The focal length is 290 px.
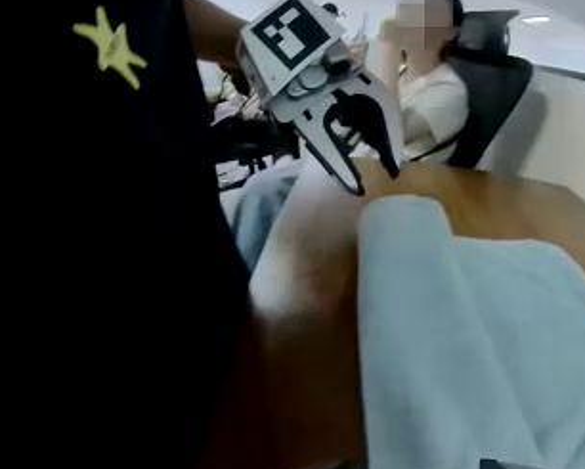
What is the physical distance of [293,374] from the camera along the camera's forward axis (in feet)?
0.653

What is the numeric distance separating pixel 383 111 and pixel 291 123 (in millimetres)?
93

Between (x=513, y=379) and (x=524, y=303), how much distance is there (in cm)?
9.9

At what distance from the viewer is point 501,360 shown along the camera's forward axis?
163 mm

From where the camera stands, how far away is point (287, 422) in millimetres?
168

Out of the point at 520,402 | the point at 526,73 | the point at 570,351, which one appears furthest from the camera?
the point at 526,73

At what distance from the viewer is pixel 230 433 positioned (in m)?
0.169

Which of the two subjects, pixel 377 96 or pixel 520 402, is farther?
pixel 377 96

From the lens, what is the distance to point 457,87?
29.12 inches

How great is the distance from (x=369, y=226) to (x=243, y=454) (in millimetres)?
212

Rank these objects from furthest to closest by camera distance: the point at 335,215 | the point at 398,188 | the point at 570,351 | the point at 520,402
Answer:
the point at 398,188, the point at 335,215, the point at 570,351, the point at 520,402

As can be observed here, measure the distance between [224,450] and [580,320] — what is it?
33.2 cm

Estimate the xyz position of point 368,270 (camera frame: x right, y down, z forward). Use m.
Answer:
(0.058, 0.027, 0.223)

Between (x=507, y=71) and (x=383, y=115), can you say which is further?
(x=507, y=71)

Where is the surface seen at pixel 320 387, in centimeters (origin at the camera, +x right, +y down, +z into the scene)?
(1.4, 10.5, 18.5)

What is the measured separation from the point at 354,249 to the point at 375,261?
0.313 feet

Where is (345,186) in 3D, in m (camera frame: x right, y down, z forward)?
(0.053, -0.051, 0.311)

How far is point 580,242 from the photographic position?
11.77 inches

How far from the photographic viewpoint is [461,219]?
1.204 ft

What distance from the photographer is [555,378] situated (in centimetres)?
13.7

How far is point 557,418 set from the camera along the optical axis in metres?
0.110

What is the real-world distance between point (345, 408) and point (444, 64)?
0.975 meters

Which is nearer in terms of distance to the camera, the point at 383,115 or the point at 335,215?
the point at 383,115
